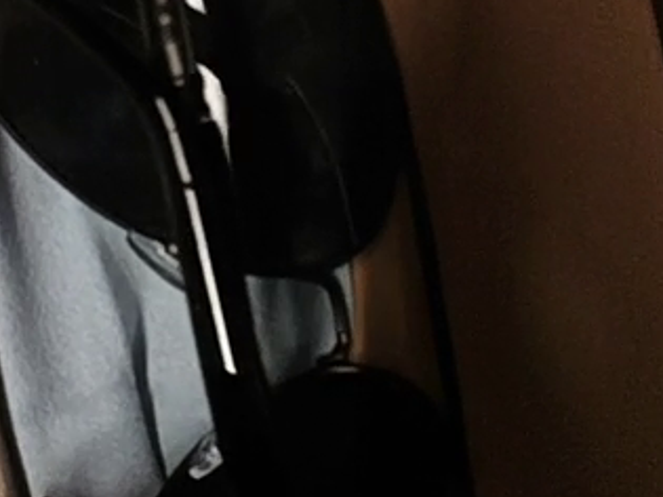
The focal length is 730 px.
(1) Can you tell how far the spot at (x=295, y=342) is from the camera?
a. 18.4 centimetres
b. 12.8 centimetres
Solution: b
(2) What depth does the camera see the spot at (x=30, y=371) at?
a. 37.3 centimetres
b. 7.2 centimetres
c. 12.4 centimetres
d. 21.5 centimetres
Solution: c
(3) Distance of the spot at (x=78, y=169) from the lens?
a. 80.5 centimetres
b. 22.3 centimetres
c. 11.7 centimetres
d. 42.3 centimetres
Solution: c
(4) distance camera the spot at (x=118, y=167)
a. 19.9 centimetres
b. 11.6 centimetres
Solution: b
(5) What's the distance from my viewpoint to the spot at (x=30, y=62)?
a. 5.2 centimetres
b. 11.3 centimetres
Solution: b
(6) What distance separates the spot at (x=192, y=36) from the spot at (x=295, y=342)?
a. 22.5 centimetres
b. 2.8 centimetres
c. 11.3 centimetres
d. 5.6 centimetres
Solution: d
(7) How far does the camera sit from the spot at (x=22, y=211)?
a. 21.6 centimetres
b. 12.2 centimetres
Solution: b
